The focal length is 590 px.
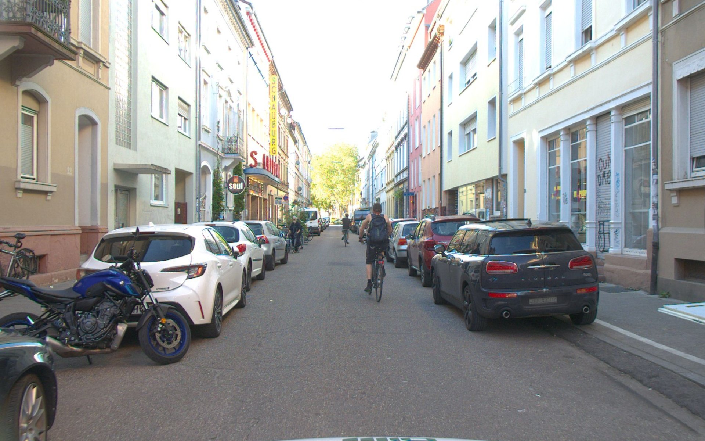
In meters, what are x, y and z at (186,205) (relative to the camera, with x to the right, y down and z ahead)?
(-7.14, -0.43, 24.67)

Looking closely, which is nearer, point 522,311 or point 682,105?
point 522,311

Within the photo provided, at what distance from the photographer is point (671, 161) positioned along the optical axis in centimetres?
1060

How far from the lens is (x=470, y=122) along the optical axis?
26520mm

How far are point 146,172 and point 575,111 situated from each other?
1187cm

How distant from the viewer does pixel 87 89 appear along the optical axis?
14.2m

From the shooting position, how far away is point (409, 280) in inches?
586

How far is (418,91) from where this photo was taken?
4385 centimetres

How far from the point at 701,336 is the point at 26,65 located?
38.4 ft

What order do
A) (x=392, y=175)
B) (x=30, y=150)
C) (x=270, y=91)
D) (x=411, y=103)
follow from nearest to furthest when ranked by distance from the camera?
(x=30, y=150) < (x=411, y=103) < (x=270, y=91) < (x=392, y=175)

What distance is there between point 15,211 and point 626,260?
12.0 m

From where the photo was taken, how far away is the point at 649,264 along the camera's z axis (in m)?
11.2

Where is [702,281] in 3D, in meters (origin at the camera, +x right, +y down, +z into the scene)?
(5.54, 0.99, 9.54)

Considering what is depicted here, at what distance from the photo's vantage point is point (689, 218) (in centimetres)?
1006

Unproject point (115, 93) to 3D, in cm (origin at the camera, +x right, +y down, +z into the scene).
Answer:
(-655, -315, 1596)

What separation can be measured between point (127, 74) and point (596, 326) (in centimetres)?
1473

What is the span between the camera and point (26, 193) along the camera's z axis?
449 inches

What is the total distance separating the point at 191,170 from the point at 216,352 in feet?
60.8

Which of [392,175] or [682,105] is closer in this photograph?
[682,105]

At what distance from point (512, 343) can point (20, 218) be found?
926cm

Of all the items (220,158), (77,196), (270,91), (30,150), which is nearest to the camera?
(30,150)

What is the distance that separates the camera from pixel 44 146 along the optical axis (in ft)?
40.2

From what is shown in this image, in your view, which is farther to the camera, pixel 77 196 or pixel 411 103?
pixel 411 103
